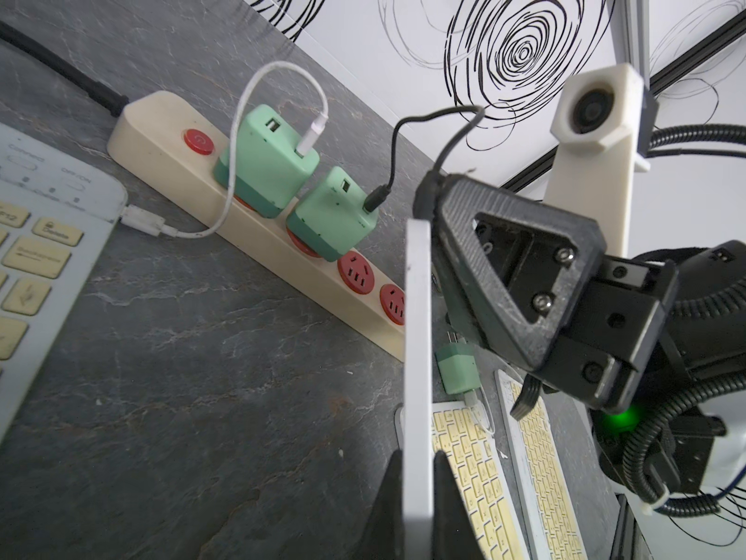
Question: Compute the depth of the green charger at pixel 275,171 in camera coordinates. In inches, please. Roughly is fine. Don't use digits.
Answer: seven inches

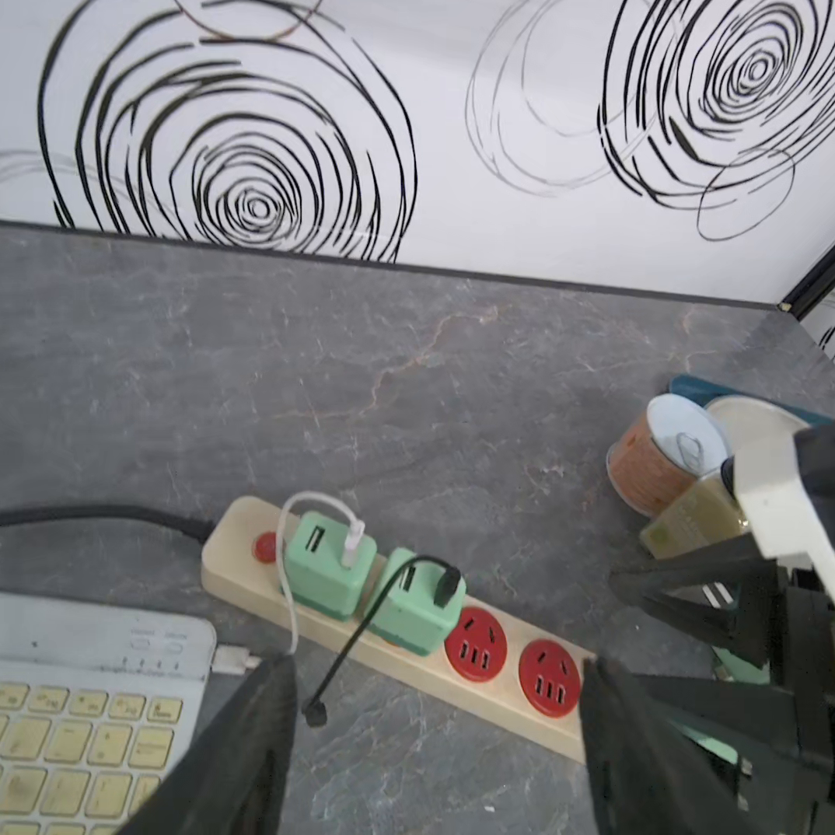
Question: Compute the depth of the long cream power strip at pixel 241,577 in camera coordinates. In inches, please. Roughly is fine. Don't use digits.
Answer: eleven inches

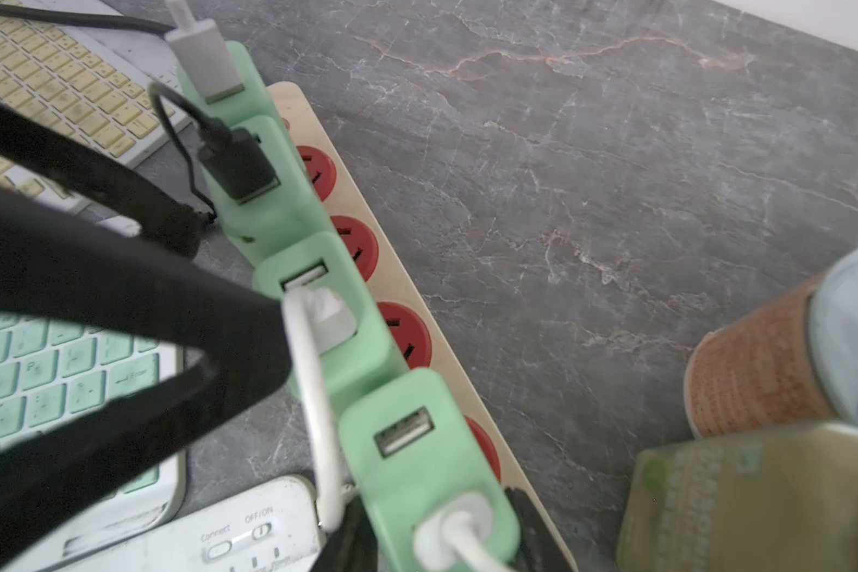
Question: Compute the depth of the can at pixel 856,350 in camera coordinates. In inches, please. Roughly is fine. Don't use digits.
Answer: four inches

